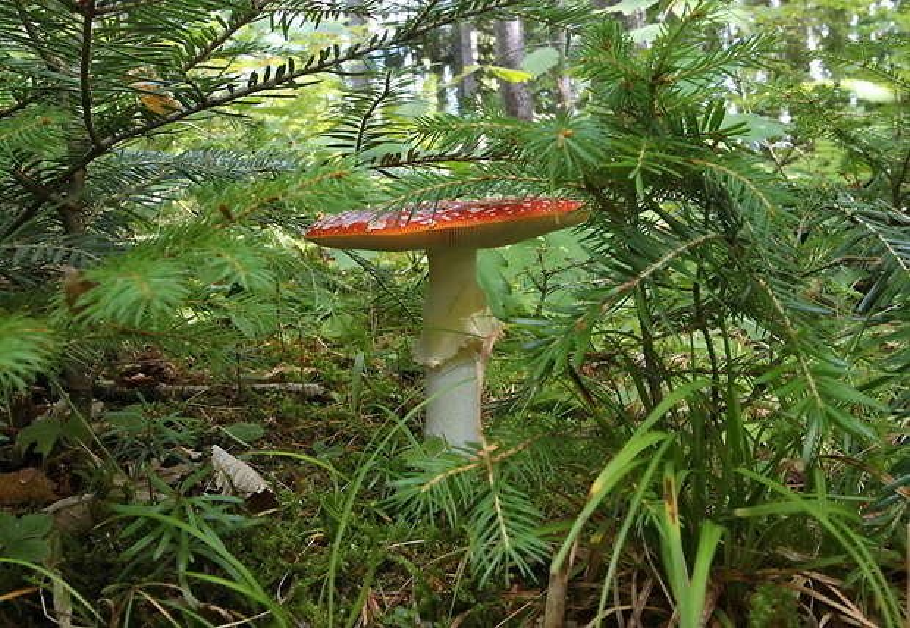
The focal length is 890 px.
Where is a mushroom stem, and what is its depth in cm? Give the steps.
Pixel: (454, 345)
Edge pixels: (454, 248), (454, 445)
Size in pixels = 445 - 248 = 197 px
True size: about 11.8 cm
Distance from the camera = focal length * true size / size in pixels = 890 * 11.8 / 197 = 53.3 cm
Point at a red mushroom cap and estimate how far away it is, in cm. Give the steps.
Pixel: (448, 223)
Edge pixels: (304, 235), (586, 214)
Size in pixels = sqrt((586 - 304)^2 + (235 - 214)^2) = 283 px
True size: about 14.7 cm
Distance from the camera = focal length * true size / size in pixels = 890 * 14.7 / 283 = 46.2 cm
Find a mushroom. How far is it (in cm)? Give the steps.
Pixel: (451, 286)
Edge pixels: (451, 201), (451, 445)
Size in pixels = 445 - 201 = 244 px
True size: about 14.4 cm
Distance from the camera = focal length * true size / size in pixels = 890 * 14.4 / 244 = 52.5 cm
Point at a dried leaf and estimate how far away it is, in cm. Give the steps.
Pixel: (235, 474)
Edge pixels: (212, 457), (270, 490)
Size in pixels = sqrt((270 - 212)^2 + (490 - 457)^2) = 67 px
True size: about 3.8 cm
Distance from the camera = focal length * true size / size in pixels = 890 * 3.8 / 67 = 50.5 cm
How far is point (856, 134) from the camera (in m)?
0.49
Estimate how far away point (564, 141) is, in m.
0.31
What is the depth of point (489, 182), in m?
0.37
